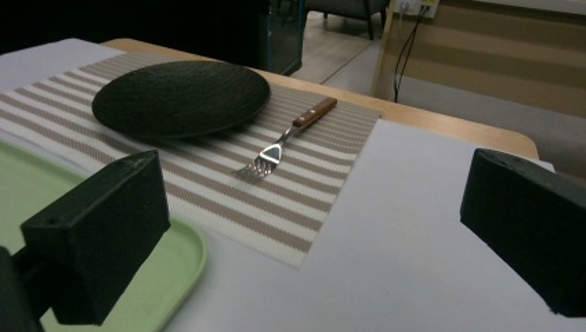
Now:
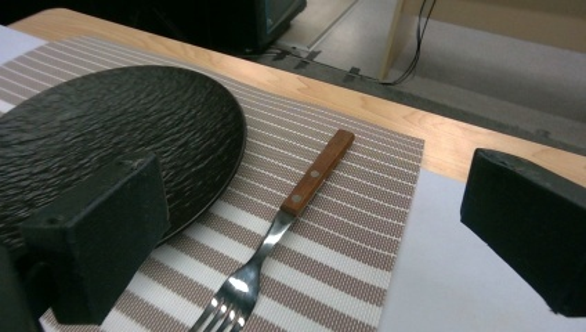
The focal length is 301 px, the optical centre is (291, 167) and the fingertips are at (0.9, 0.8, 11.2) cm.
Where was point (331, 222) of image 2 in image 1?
[322, 136]
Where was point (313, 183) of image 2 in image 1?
[311, 114]
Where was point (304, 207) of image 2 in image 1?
[306, 124]
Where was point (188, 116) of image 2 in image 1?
[232, 86]
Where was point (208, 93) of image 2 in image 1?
[245, 74]
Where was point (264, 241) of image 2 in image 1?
[286, 133]
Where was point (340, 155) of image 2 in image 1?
[328, 107]
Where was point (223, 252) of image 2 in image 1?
[256, 144]
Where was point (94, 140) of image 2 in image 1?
[171, 96]
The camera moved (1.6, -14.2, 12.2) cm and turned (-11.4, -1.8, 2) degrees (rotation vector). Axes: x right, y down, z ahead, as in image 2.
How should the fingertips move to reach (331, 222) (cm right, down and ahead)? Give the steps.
Same point in image 1: (322, 136)
Lens distortion: small
Without the rotation = (322, 136) rotated by (11.4, 1.8, -2) degrees = (331, 72)
Parallax in y = 72 - 222 = -150 px
Pixels from centre = 72 - 167 = -95 px
Depth = (focal length * move down - pixels from centre * move ahead) / parallax = (301 * (-14.2) - (-95) * 12.2) / (-150) = (-4274.2 - (-1159)) / (-150) = -3115.2 / (-150) = 20.8 cm
Right of the camera = (x - centre x) * depth / focal length = (331 - 291) * 20.8 / 301 = 2.8 cm
Down from the camera = (y - centre y) * depth / focal length = (222 - 167) * 20.8 / 301 = 3.8 cm
From the fingertips = (right, down, depth) - fingertips = (2.8, 3.8, 20.8) - (0.9, 0.8, 11.2) = (1.9, 3.0, 9.6) cm
If I closed now, would that point be between the fingertips? no
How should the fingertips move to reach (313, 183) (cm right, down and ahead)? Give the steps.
Same point in image 1: (311, 114)
Lens distortion: small
Without the rotation = (311, 114) rotated by (11.4, 1.8, -2) degrees = (319, 48)
Parallax in y = 48 - 183 = -135 px
Pixels from centre = 48 - 167 = -119 px
Depth = (focal length * move down - pixels from centre * move ahead) / parallax = (301 * (-14.2) - (-119) * 12.2) / (-135) = (-4274.2 - (-1451.8)) / (-135) = -2822.4 / (-135) = 20.9 cm
Right of the camera = (x - centre x) * depth / focal length = (313 - 291) * 20.9 / 301 = 1.5 cm
Down from the camera = (y - centre y) * depth / focal length = (183 - 167) * 20.9 / 301 = 1.1 cm
From the fingertips = (right, down, depth) - fingertips = (1.5, 1.1, 20.9) - (0.9, 0.8, 11.2) = (0.6, 0.3, 9.7) cm
If I closed now, would that point be between the fingertips? no
